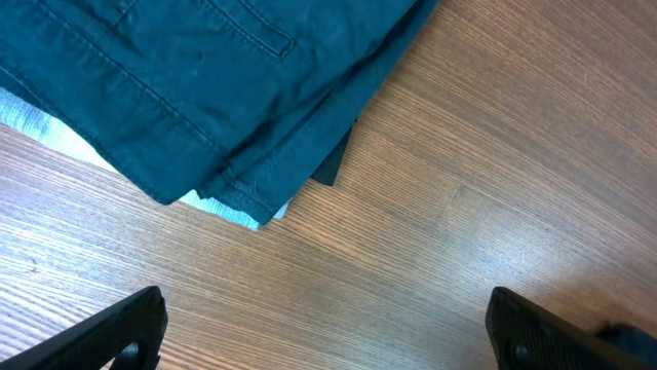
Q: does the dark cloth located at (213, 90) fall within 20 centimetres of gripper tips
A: Yes
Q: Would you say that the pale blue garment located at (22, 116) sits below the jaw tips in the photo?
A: No
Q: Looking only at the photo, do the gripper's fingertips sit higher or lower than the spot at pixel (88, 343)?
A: Higher
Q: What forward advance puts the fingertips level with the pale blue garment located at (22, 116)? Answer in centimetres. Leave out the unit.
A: 12.5
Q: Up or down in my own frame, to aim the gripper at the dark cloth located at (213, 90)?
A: up
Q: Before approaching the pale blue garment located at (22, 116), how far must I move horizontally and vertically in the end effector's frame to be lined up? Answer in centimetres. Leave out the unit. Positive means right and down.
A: -18.5, -2.2
